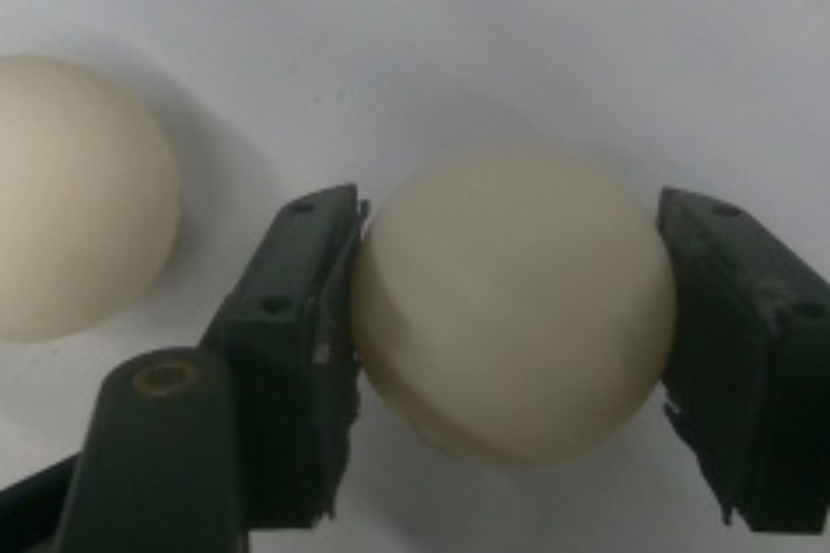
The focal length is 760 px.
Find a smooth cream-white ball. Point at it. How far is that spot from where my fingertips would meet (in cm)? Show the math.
Where the fingertips would meet: at (489, 253), depth ~ 11.2 cm
Smooth cream-white ball: at (19, 183), depth ~ 9.0 cm
Ahead = object depth - fingertip depth = 9.0 - 11.2 = -2.2 cm
Right of the fingertips ~ -5.8 cm
Down from the fingertips ~ -1.0 cm
Total distance = sqrt(ahead**2 + right**2 + down**2) = sqrt((-2.2)**2 + (-5.8)**2 + (-1.0)**2) = 6.3 cm
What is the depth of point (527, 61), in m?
0.141
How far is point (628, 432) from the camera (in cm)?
12.9
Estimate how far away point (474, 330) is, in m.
0.070
